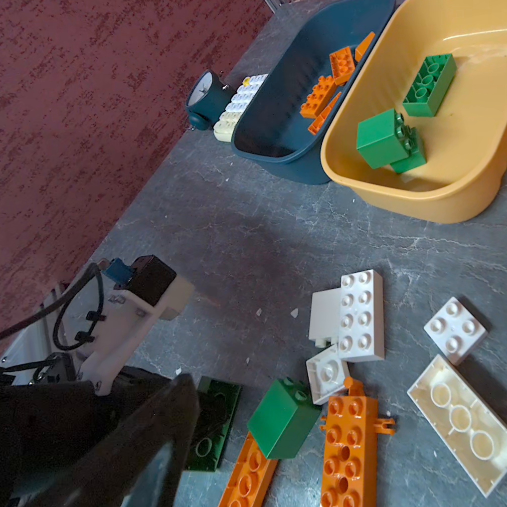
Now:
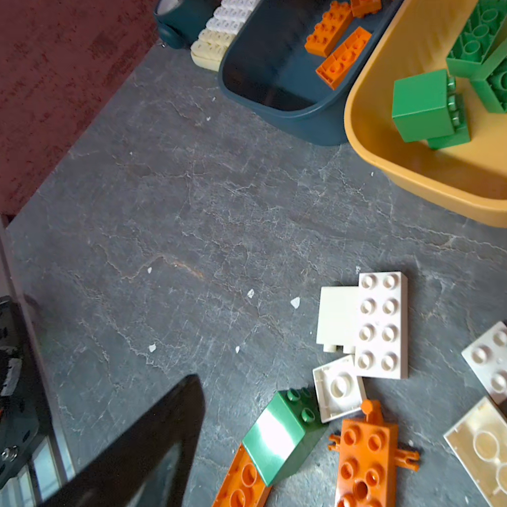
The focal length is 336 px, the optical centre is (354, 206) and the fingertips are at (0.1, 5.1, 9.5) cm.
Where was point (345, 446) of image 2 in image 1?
[330, 416]
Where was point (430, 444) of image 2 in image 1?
[404, 411]
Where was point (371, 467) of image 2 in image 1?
[350, 430]
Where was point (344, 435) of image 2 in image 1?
[330, 408]
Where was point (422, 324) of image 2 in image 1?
[395, 312]
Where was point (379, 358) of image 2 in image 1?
[356, 339]
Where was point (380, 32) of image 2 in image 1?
[347, 89]
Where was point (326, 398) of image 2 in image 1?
[317, 385]
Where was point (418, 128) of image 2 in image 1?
[378, 155]
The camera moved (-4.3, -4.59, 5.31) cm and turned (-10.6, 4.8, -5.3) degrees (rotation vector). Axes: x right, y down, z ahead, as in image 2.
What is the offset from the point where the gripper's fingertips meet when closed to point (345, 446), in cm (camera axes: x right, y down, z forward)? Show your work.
Same point in image 1: (330, 416)
Lens distortion: small
Without the rotation = (330, 416) rotated by (10.6, -4.8, 5.3) degrees = (290, 336)
Disparity in y = 336 - 446 = -110 px
Pixels from centre = 336 - 206 = 130 px
Depth = (focal length · move down - pixels from centre · move ahead) / disparity = (336 · (-4.59) - 130 · 5.31) / (-110) = (-1542.24 - 690.3) / (-110) = -2232.54 / (-110) = 20.3 cm
Right of the camera ≈ -0.5 cm
Down from the camera ≈ 13.6 cm
From the fingertips = (right, down, depth) - fingertips = (-0.5, 13.6, 20.3) - (0.1, 5.1, 9.5) = (-0.6, 8.5, 10.8) cm
Between the fingers? no
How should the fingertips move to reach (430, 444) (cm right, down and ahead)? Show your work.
Same point in image 1: (404, 411)
Lens distortion: small
Without the rotation = (404, 411) rotated by (10.6, -4.8, 5.3) degrees = (358, 335)
Disparity in y = 335 - 444 = -109 px
Pixels from centre = 335 - 206 = 129 px
Depth = (focal length · move down - pixels from centre · move ahead) / disparity = (336 · (-4.59) - 129 · 5.31) / (-109) = (-1542.24 - 684.99) / (-109) = -2227.23 / (-109) = 20.4 cm
Right of the camera ≈ 4.6 cm
Down from the camera ≈ 13.5 cm
From the fingertips = (right, down, depth) - fingertips = (4.6, 13.5, 20.4) - (0.1, 5.1, 9.5) = (4.5, 8.4, 10.9) cm
Between the fingers? no
